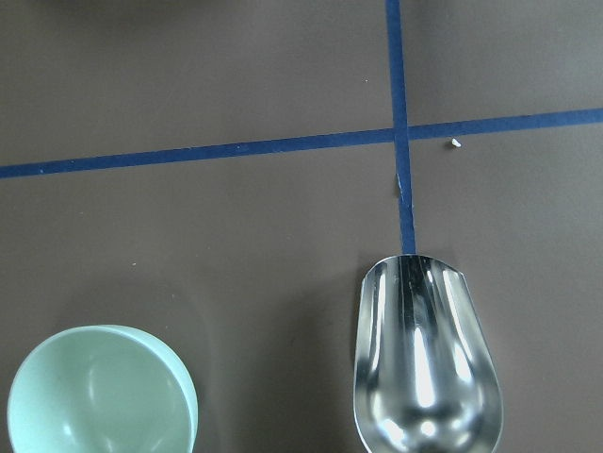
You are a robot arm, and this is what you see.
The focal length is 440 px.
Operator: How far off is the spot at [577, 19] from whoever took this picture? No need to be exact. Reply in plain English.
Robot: Measured from the camera, the spot at [577, 19] is 12in away.
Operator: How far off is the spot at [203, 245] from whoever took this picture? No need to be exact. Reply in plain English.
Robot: Measured from the camera, the spot at [203, 245] is 13in away.
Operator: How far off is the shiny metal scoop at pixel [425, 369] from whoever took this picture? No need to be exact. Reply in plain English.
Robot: Measured from the camera, the shiny metal scoop at pixel [425, 369] is 12in away.
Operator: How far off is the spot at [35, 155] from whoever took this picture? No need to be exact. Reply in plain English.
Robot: Measured from the camera, the spot at [35, 155] is 14in away.
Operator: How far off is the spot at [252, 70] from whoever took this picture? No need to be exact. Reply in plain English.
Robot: Measured from the camera, the spot at [252, 70] is 13in away.
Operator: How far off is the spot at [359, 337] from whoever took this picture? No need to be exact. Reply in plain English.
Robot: Measured from the camera, the spot at [359, 337] is 12in away.
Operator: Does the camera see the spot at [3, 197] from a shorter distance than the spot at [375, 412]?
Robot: No.
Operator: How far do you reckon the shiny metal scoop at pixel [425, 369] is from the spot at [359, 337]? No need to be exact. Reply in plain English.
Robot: Going straight from the shiny metal scoop at pixel [425, 369] to the spot at [359, 337] covers 2in.
